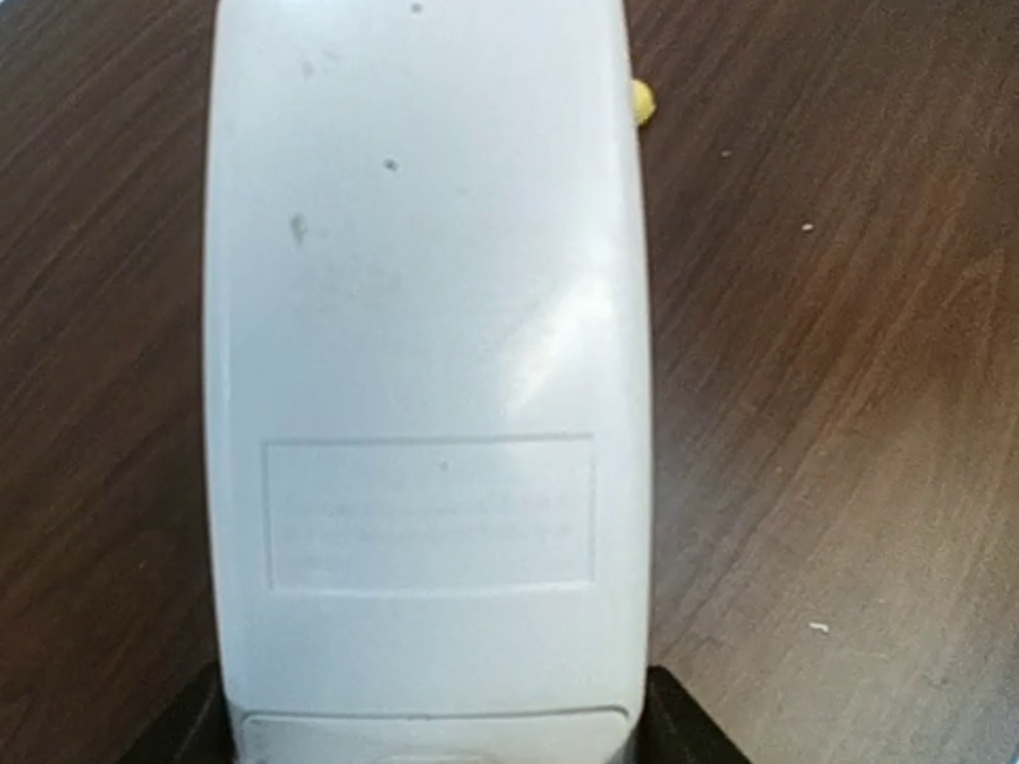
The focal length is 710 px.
### How wide do my fingers need to spread to hold the faint rectangular label? A rough figure will do.
Approximately 0.02 m.

### Give an estimate of the overall length of the faint rectangular label. A rough figure will do.
Approximately 0.04 m.

### Guess how far the faint rectangular label is from the lens. A rough figure will do.
Approximately 0.08 m.

